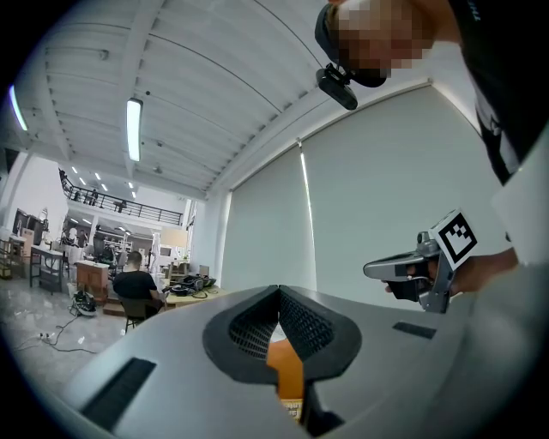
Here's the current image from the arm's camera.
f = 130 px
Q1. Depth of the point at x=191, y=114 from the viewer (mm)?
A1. 1217 mm

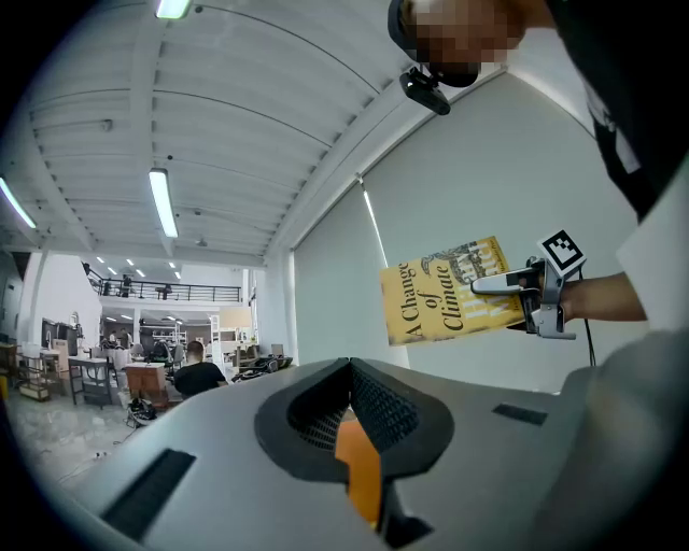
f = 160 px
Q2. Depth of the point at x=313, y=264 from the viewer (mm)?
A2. 2093 mm

